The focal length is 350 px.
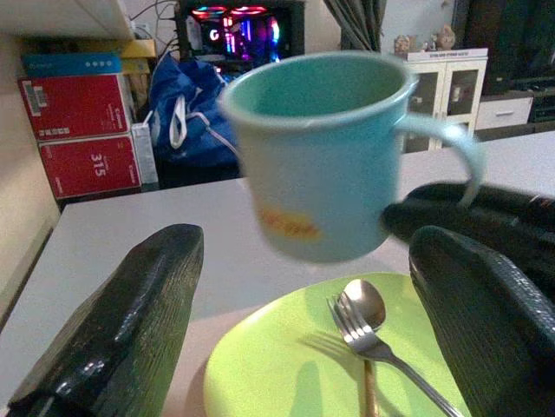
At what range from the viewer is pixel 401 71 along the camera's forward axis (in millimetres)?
153

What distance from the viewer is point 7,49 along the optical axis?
56.4 cm

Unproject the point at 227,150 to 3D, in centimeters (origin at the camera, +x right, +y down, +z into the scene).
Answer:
(-12.5, -13.3, 80.3)

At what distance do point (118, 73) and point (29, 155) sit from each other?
0.219m

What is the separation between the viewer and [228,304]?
13.01 inches

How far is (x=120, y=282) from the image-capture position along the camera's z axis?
0.067 m

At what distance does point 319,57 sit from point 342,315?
0.194 m

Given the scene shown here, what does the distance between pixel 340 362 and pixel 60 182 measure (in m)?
0.617

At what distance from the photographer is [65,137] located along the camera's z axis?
62.4 cm

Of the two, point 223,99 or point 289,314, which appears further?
point 289,314

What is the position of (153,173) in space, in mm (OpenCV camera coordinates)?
(-267, -74, 729)

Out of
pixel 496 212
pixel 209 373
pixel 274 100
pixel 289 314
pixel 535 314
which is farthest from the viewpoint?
pixel 289 314

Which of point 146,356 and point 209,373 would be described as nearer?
point 146,356

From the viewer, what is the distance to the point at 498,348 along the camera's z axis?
66 millimetres

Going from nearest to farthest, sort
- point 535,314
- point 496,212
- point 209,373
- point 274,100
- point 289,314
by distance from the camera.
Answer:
point 535,314
point 496,212
point 274,100
point 209,373
point 289,314

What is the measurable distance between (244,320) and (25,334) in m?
0.203

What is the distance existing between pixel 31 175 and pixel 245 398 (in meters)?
0.540

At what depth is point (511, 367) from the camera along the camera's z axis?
0.063 metres

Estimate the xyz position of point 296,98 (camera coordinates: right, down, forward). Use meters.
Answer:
(0.008, -0.060, 0.191)

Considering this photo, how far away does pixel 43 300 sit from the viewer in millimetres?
358

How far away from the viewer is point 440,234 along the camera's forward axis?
9.0 centimetres

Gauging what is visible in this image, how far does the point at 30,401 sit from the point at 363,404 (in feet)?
0.734

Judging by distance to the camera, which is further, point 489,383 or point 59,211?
point 59,211
